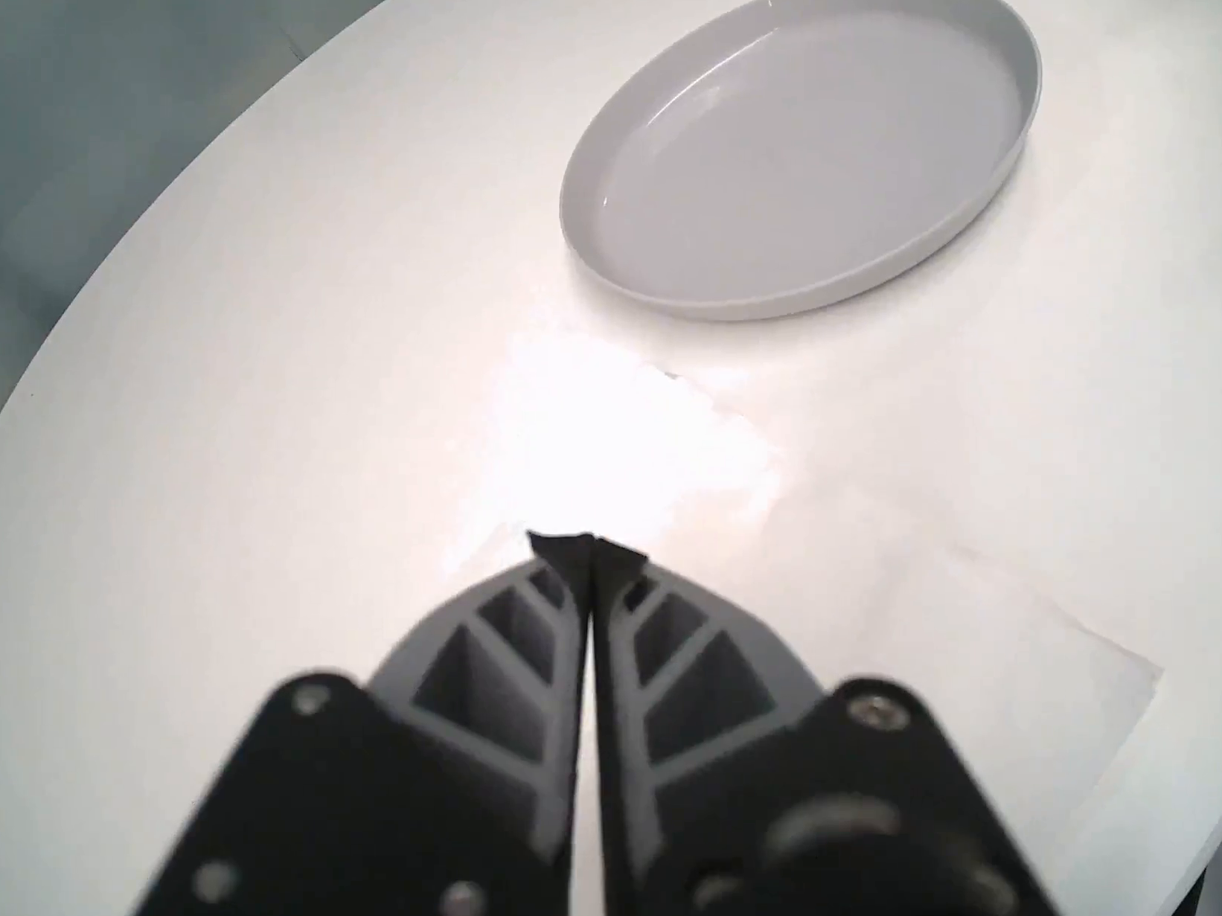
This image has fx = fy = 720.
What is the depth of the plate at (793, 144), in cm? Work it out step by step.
True span ≈ 18.0 cm
Opposite edges: (589, 267), (1026, 26)
Span in pixels = √((1026 − 589)² + (267 − 26)²) = 499 px
Depth = focal length × true span ÷ span in pixels = 720 × 18.0 ÷ 499 = 26.0 cm
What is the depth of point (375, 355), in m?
0.338
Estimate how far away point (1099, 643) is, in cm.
14.1
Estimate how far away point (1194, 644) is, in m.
0.131
